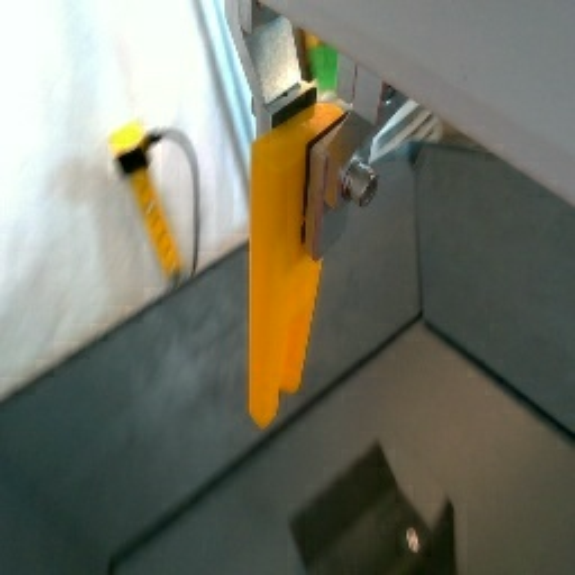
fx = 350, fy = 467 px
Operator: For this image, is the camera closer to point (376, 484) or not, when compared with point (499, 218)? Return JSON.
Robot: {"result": true}
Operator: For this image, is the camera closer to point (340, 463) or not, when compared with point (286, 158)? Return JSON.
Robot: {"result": false}
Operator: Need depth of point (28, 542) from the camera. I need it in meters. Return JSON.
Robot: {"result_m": 0.396}
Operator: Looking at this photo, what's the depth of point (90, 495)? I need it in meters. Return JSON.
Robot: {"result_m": 0.443}
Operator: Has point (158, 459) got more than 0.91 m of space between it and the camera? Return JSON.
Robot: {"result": false}
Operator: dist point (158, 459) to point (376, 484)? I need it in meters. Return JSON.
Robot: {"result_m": 0.277}
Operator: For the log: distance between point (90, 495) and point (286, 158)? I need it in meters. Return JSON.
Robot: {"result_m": 0.466}
